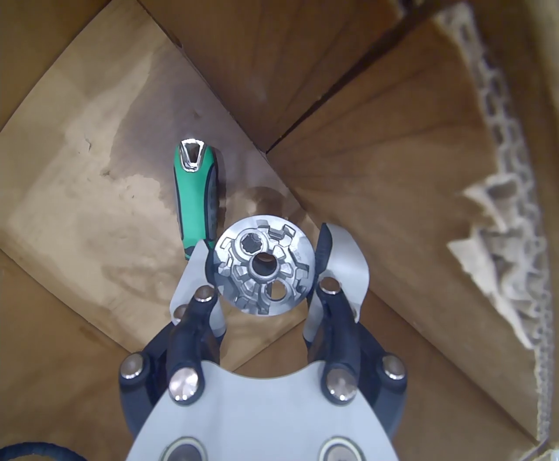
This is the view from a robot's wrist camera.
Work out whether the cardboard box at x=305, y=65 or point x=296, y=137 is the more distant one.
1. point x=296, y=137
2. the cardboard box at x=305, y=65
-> 1. point x=296, y=137
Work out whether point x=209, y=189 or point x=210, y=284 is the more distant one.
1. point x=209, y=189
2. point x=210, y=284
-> 1. point x=209, y=189
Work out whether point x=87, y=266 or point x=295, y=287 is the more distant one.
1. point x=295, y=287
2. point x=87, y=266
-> 2. point x=87, y=266
